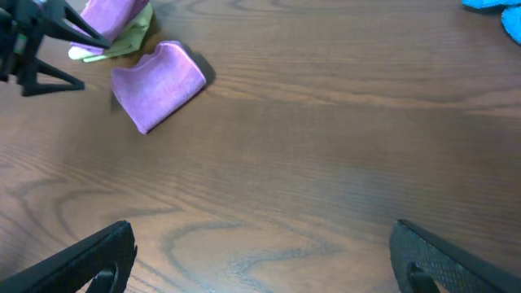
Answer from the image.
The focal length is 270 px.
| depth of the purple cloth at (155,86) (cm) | 42.3 |
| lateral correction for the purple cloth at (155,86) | left |
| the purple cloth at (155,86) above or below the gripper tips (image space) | above |
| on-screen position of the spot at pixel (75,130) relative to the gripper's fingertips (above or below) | above |
